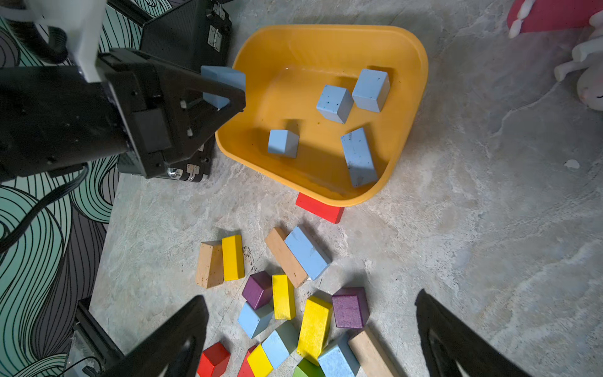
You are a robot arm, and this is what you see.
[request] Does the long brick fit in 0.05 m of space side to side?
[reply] Yes
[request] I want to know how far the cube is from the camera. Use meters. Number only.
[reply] 0.246
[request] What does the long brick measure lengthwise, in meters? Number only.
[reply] 0.060
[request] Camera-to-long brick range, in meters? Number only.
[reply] 0.241
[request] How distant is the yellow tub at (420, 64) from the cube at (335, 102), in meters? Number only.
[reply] 0.090
